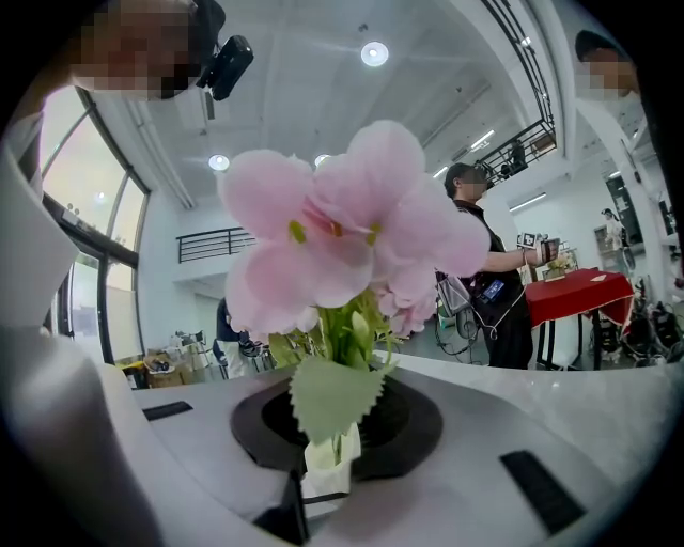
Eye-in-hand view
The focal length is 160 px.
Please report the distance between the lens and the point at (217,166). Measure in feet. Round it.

9 feet.

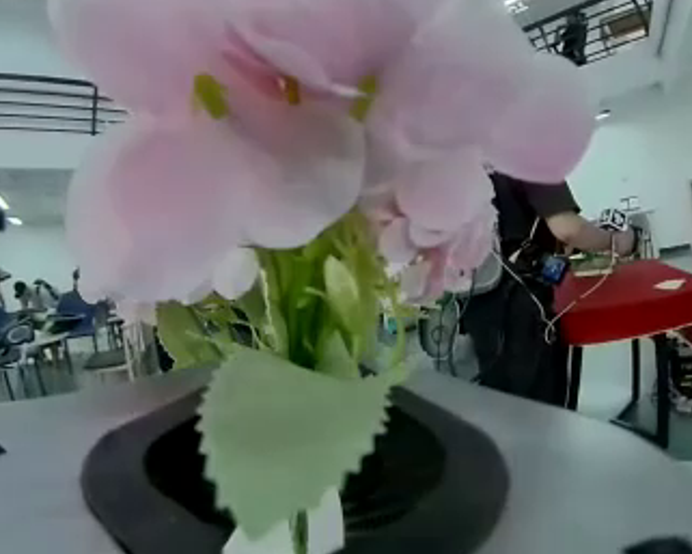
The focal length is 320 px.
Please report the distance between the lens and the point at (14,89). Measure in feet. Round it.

8 feet.

